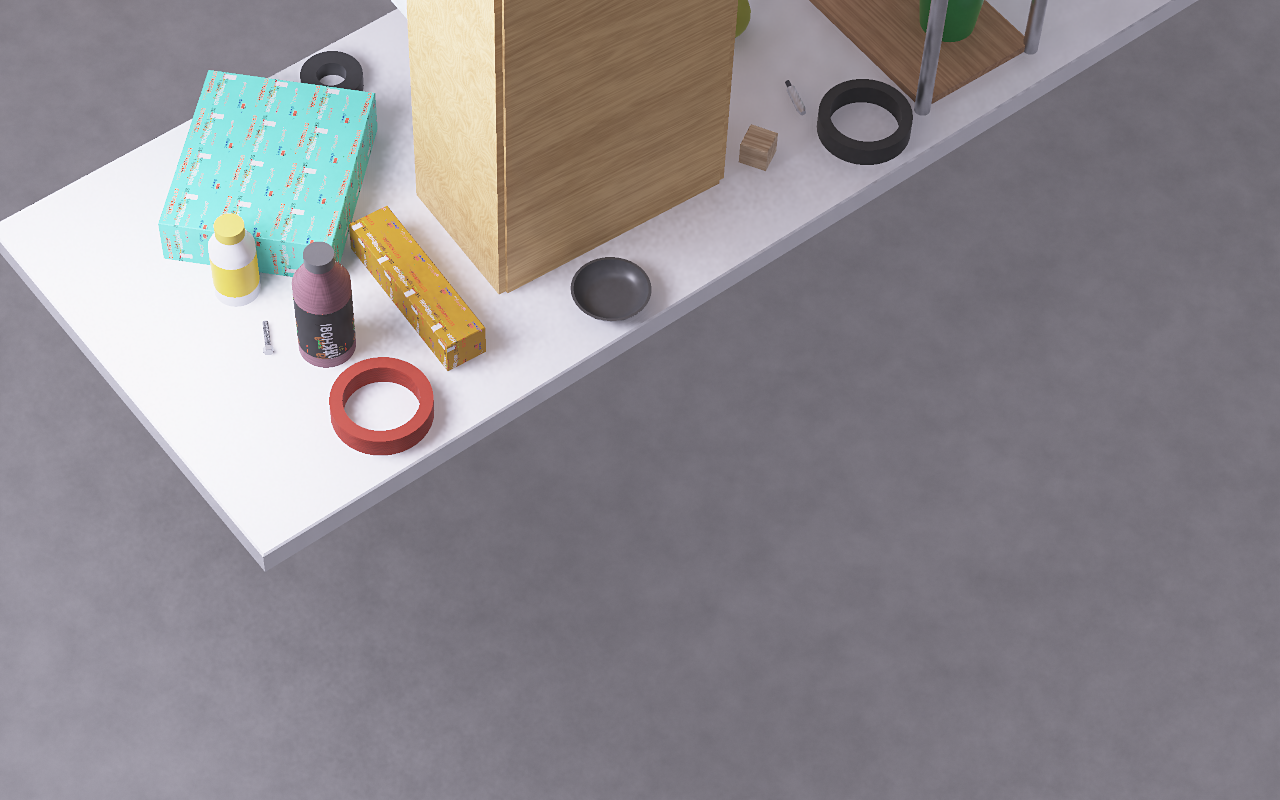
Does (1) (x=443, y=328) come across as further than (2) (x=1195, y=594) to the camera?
No

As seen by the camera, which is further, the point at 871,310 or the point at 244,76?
the point at 871,310

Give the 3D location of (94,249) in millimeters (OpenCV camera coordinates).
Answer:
(-556, -153, 2982)

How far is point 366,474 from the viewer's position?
111.42 inches

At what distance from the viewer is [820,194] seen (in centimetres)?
305.2

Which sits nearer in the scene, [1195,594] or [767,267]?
[1195,594]

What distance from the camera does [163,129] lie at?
4.129 metres

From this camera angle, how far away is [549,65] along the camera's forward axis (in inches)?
107.39

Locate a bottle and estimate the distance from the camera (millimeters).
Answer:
(233, 262), 2887 millimeters

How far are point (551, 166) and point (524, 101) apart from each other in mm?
118

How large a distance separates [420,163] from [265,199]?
0.530ft

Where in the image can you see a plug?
[795,98]

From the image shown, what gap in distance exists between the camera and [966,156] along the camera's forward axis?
414.3 centimetres

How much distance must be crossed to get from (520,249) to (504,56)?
294mm

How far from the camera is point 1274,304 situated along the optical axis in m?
4.004

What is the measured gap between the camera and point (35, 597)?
367.4 centimetres

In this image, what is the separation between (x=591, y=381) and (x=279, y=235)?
1.023 meters

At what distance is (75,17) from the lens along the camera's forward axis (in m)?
4.249

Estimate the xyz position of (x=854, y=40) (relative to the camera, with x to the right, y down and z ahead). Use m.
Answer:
(0.233, -0.390, 3.173)
